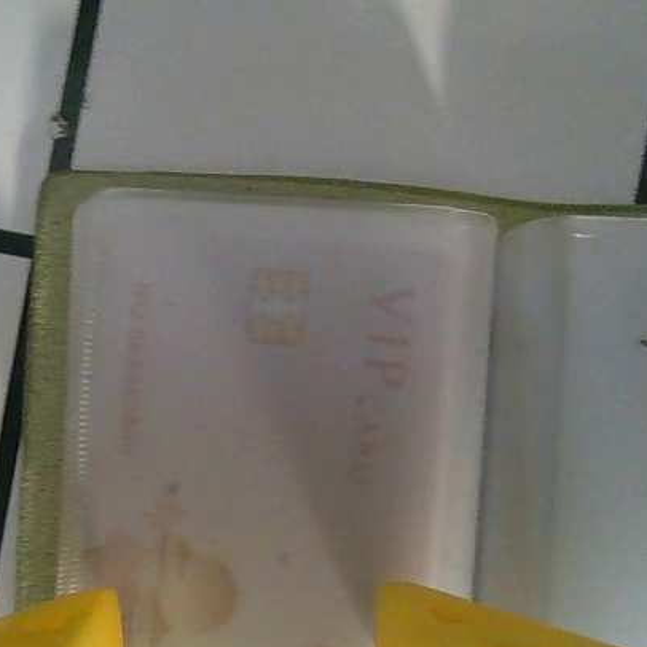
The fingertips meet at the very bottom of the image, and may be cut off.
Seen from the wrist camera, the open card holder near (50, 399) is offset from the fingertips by 3.3cm left.
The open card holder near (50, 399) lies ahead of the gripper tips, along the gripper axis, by 2.6cm.
